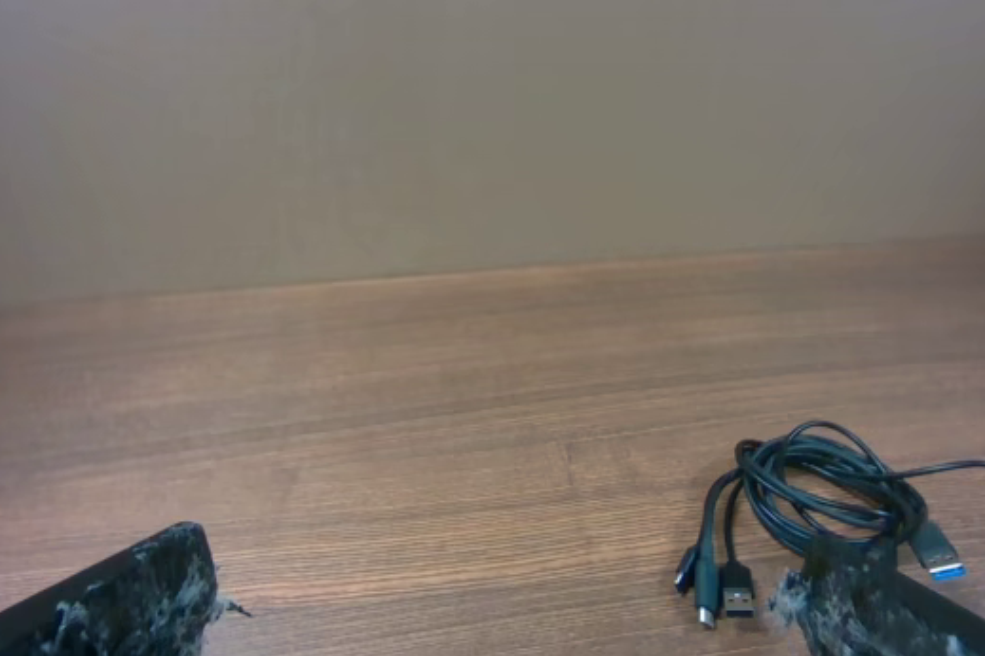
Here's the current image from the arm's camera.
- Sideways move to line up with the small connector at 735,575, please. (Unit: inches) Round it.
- right: 4 inches
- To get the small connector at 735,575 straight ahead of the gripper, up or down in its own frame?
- down
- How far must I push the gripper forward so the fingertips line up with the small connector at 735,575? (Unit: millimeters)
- ~137 millimeters
